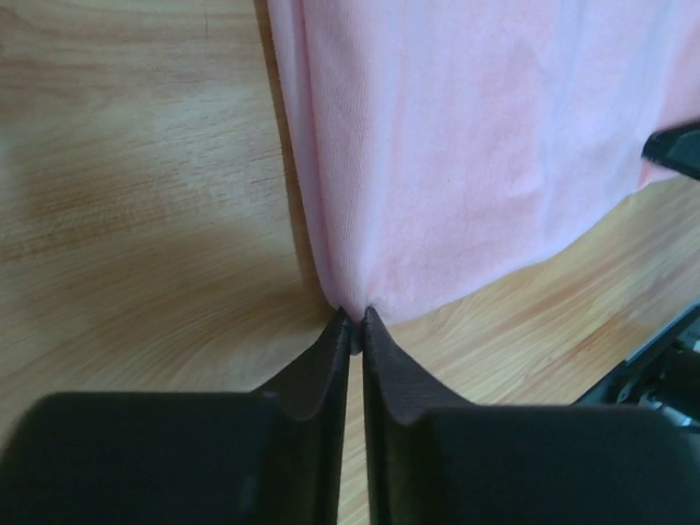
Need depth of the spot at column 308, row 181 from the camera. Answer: Around 12.2 centimeters.
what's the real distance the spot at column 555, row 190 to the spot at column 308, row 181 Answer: Approximately 12.7 centimeters.
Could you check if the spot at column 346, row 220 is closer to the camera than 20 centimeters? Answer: Yep.
